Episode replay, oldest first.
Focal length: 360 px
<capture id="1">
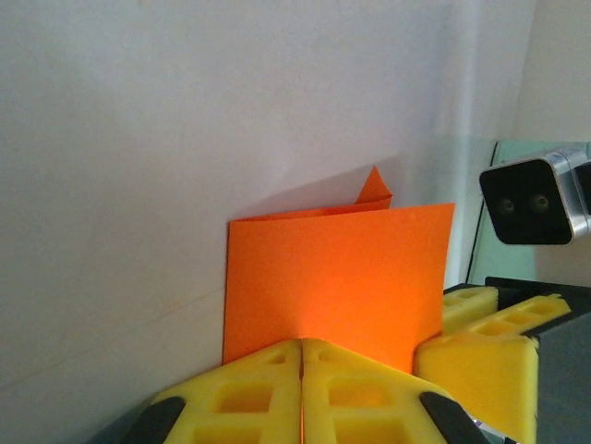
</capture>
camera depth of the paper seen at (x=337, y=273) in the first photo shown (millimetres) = 98
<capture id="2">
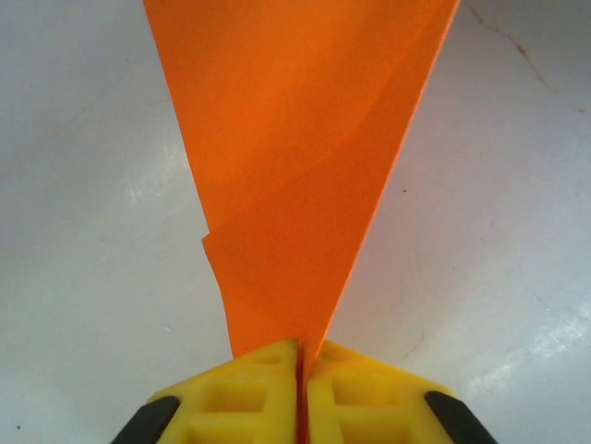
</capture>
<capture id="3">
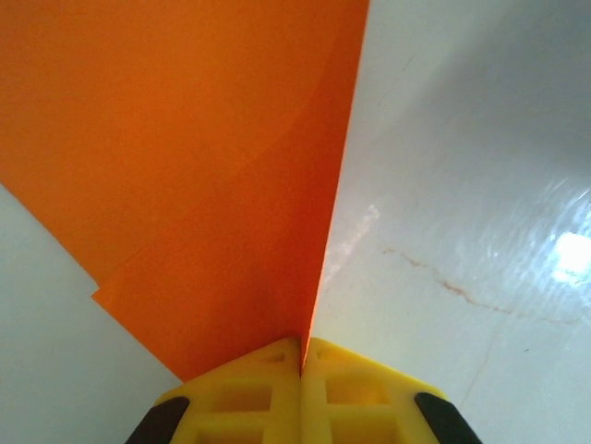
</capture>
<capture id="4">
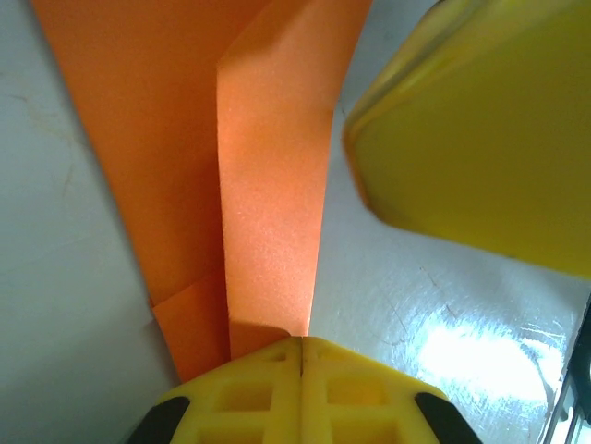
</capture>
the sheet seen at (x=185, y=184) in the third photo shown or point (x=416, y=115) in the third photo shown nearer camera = sheet seen at (x=185, y=184) in the third photo shown
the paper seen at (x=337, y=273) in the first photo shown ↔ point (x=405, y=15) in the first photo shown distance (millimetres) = 95
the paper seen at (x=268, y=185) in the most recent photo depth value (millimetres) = 87
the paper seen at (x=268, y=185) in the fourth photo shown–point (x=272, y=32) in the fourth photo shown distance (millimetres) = 39
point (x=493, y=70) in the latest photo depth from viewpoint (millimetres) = 32
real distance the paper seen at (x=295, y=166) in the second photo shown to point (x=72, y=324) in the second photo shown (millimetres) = 91
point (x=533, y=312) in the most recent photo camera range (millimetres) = 202
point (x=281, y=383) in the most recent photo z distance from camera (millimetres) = 69
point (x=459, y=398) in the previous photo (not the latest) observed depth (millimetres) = 117
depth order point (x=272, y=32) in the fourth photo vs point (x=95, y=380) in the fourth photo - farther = point (x=272, y=32) in the fourth photo
